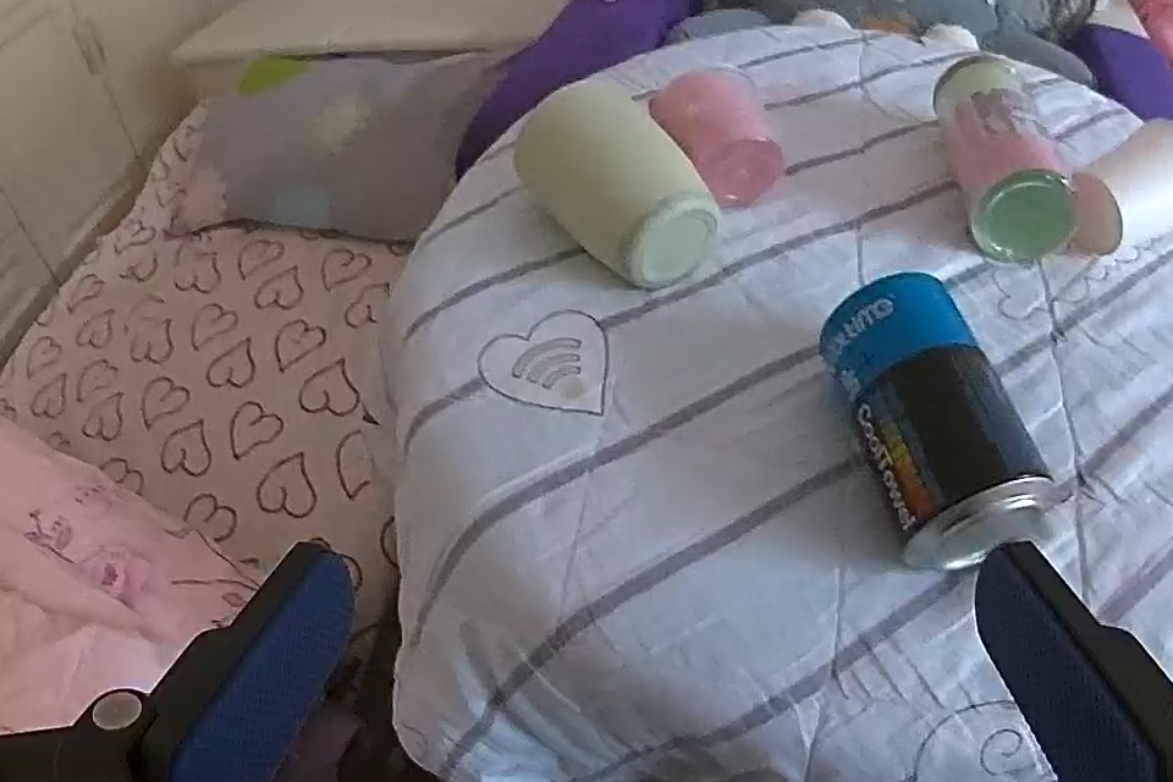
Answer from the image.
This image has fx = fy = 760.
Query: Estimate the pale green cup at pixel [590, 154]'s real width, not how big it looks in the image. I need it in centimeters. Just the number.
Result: 7.1
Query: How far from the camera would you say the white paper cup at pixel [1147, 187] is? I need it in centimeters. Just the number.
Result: 37.0
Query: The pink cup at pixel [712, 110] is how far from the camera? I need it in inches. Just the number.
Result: 16.5
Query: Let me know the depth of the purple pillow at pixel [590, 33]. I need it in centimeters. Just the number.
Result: 92.2
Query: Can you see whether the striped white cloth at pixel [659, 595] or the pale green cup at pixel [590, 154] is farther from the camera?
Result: pale green cup
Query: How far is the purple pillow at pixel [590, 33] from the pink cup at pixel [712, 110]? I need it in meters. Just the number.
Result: 0.579
